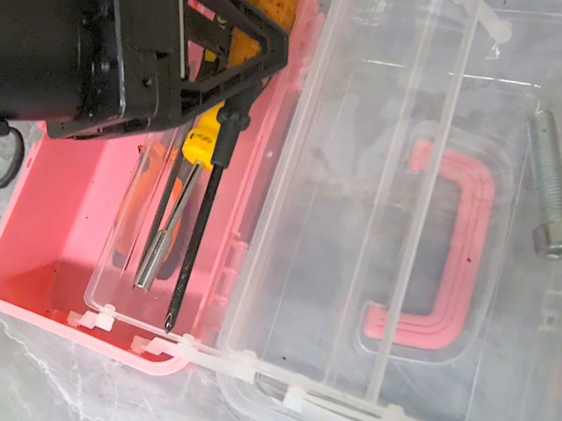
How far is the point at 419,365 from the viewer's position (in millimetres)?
305

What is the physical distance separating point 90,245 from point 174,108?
0.216 meters

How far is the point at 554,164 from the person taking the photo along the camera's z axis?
0.225 metres

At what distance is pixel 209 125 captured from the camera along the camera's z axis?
264mm

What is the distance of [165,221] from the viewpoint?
0.867 ft

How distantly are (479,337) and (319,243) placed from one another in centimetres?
10.9

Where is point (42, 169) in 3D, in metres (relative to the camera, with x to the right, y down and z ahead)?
(-0.166, -0.028, 0.301)

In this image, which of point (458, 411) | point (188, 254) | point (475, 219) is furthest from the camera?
point (475, 219)

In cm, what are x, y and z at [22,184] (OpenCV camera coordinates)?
(-17.3, -1.8, 28.5)

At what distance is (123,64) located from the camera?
0.147 m

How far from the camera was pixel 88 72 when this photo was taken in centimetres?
16.4

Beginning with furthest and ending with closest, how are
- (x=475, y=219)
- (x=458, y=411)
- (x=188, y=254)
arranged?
1. (x=475, y=219)
2. (x=458, y=411)
3. (x=188, y=254)

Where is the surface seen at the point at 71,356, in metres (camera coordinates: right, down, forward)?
(-0.156, 0.102, 0.313)

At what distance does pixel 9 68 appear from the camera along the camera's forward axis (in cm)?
14.5

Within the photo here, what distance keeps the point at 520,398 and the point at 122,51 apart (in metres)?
0.284

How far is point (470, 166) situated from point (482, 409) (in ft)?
0.483

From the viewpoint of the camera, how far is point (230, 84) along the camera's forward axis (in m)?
0.209

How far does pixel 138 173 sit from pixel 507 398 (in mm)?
279

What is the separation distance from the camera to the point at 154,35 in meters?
0.154

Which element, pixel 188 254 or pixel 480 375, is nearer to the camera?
pixel 188 254

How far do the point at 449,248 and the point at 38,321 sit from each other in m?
0.268

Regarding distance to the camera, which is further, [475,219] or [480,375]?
[475,219]
